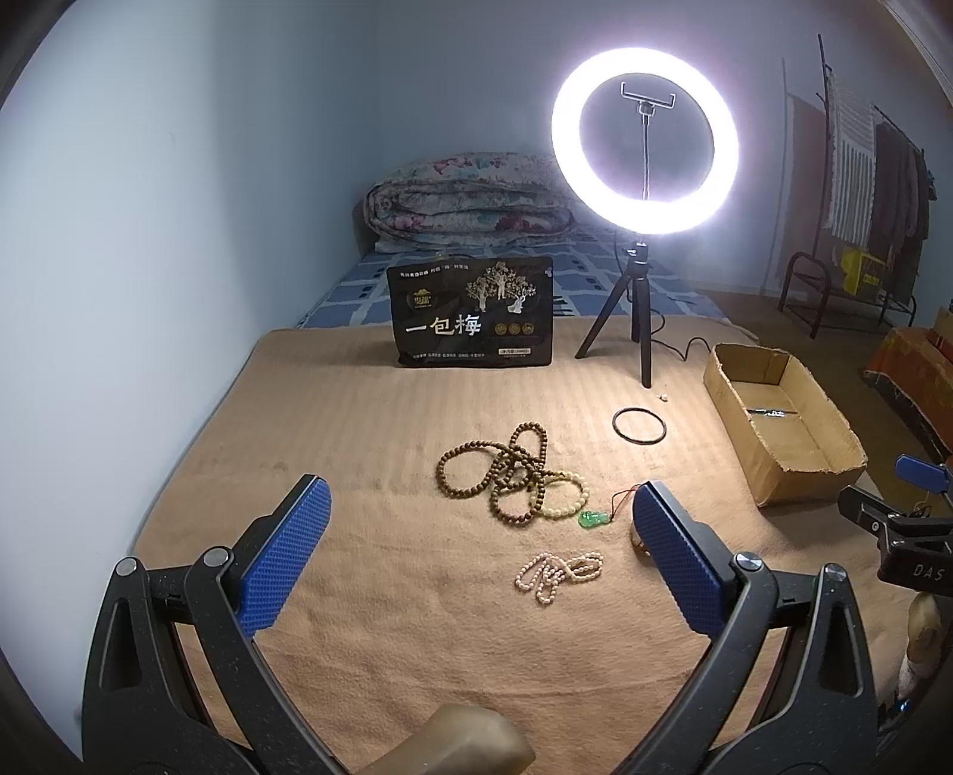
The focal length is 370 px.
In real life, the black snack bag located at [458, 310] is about 23.5 cm long.
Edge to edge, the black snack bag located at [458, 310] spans 16.0 cm.
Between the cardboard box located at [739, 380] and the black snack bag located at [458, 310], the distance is 46.2 cm.
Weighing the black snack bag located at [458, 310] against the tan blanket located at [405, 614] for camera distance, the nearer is the tan blanket.
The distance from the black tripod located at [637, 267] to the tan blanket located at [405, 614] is 50.1 cm.
